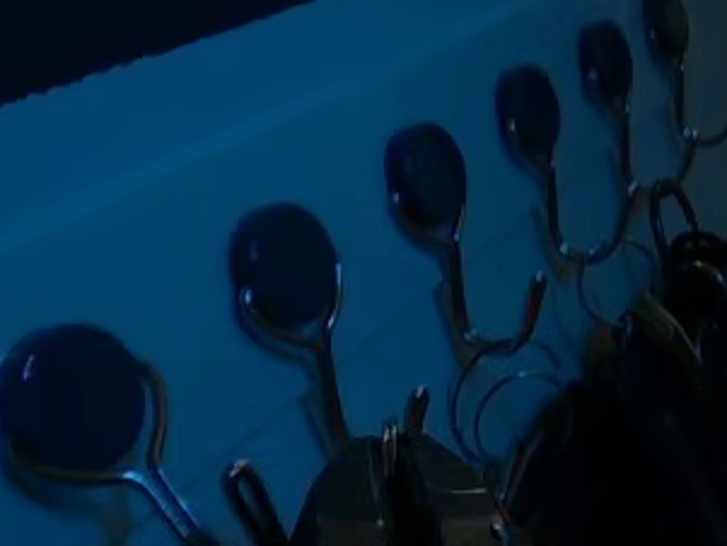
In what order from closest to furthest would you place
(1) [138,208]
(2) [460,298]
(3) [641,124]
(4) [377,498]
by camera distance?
(4) [377,498]
(1) [138,208]
(2) [460,298]
(3) [641,124]

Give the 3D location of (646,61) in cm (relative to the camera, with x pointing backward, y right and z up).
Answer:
(-26.3, 7.4, 5.5)

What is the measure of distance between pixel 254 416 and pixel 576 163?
11.8 cm

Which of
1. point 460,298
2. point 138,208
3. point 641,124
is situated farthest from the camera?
point 641,124

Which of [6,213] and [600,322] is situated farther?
[600,322]

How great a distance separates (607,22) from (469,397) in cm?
11.4

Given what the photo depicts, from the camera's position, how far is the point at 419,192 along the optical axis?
0.175m

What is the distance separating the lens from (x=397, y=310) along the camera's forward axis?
169mm

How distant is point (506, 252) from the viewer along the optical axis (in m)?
0.199

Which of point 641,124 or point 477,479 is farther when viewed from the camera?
point 641,124

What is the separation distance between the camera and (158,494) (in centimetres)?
12.4

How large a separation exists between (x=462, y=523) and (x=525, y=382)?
0.113m

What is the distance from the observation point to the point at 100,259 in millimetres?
125

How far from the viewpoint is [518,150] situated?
0.681 ft

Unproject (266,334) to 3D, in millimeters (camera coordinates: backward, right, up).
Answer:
(-144, -15, -9)

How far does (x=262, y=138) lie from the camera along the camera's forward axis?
15.0 cm

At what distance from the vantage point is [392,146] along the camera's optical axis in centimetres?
17.4

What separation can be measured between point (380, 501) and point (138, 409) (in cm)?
4.2

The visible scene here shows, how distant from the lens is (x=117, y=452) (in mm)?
119

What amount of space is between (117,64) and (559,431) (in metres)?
0.107

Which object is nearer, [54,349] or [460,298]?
[54,349]

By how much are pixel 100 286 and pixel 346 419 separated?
4.9cm

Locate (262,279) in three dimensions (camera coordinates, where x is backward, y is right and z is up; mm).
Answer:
(-143, -15, -1)
